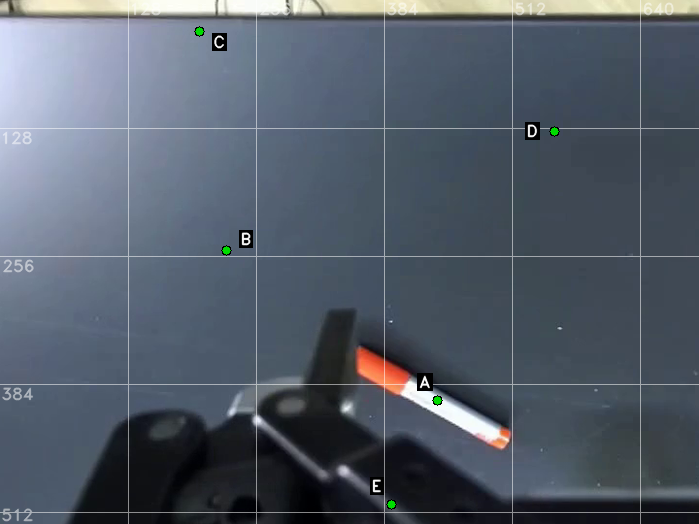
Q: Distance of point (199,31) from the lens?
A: 17.8 in.
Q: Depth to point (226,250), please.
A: 20.7 in.
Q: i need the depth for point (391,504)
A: 3.4 in.
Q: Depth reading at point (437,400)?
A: 21.0 in.
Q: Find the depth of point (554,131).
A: 16.8 in.
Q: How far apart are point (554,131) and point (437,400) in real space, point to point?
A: 8.7 in.
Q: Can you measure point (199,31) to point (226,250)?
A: 6.1 in.
